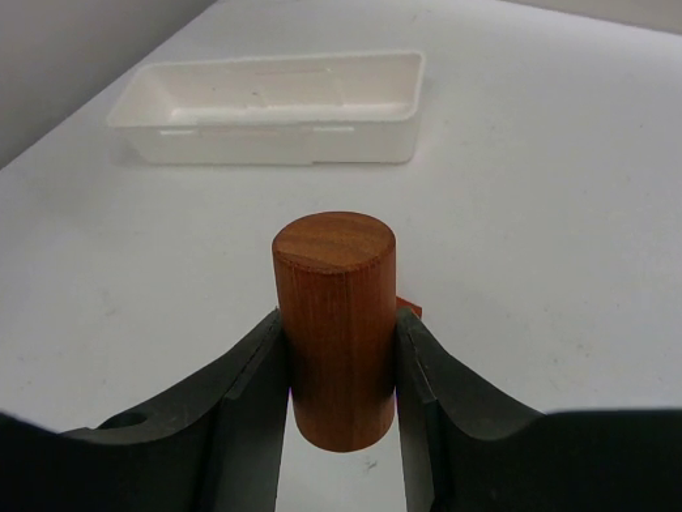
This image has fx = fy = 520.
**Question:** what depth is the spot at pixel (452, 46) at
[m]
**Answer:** 0.559 metres

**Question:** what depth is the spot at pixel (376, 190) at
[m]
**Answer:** 0.461 metres

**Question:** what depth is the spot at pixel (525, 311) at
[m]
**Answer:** 0.364 metres

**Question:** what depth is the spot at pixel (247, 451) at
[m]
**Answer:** 0.093 metres

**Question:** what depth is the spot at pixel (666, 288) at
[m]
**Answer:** 0.351 metres

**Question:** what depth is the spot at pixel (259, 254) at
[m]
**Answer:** 0.448 metres

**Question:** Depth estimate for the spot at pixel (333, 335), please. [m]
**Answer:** 0.119 metres

